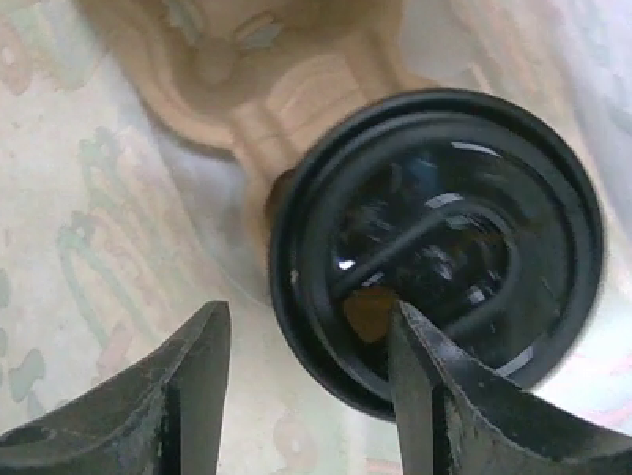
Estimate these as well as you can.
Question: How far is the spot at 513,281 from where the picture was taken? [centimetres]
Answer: 15.7

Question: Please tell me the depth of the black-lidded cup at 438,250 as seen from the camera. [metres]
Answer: 0.155

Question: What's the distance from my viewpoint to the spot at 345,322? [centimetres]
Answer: 15.9

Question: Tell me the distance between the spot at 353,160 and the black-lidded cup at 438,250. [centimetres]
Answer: 3.1

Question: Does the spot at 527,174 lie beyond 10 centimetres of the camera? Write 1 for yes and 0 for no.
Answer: 1

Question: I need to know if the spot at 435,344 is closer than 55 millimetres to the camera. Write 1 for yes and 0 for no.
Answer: 0

